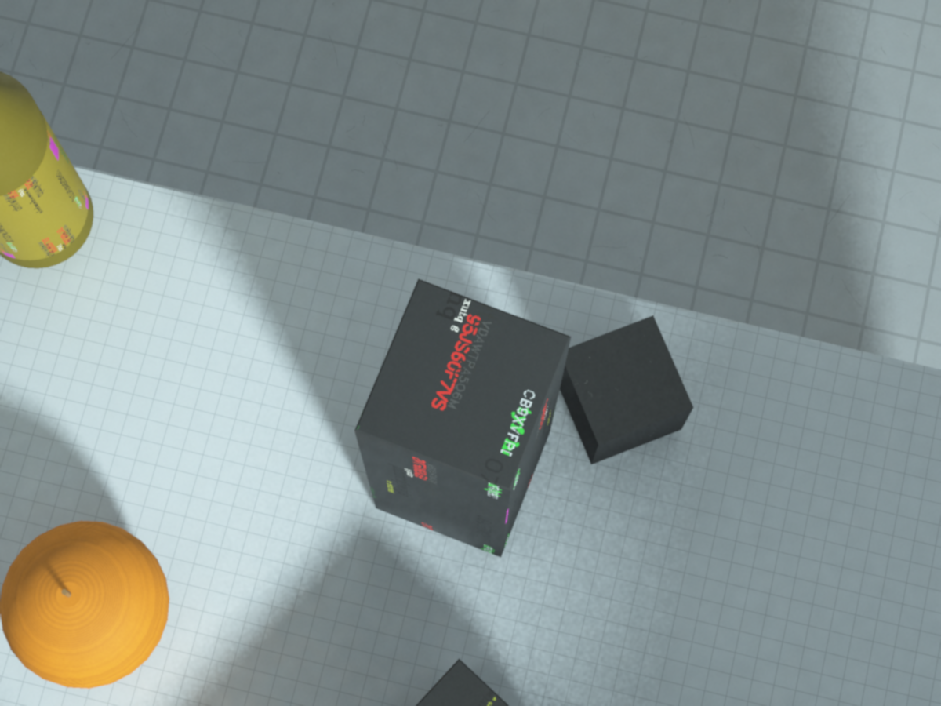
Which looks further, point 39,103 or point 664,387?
point 39,103

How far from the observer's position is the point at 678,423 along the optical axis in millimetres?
918

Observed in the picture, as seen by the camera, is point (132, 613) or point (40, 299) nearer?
point (132, 613)

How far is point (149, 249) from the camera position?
3.158 ft

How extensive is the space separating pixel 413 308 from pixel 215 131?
984 millimetres

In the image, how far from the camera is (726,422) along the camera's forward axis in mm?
940

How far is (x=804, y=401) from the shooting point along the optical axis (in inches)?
37.12

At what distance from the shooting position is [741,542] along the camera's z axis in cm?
92.4

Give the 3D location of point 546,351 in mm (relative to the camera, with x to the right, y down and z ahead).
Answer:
(32, 0, 751)

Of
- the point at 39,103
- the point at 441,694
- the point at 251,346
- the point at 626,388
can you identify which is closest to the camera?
the point at 441,694

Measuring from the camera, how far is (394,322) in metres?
0.953

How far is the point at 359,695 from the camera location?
90.3 cm

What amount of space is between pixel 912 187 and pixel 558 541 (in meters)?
0.884

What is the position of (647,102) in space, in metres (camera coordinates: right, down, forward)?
(0.169, -0.239, 1.706)

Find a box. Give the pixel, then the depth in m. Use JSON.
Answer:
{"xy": [460, 416], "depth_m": 0.744}

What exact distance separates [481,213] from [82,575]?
0.887 meters

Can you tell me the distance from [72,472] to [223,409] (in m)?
0.085

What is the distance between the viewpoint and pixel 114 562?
2.792ft
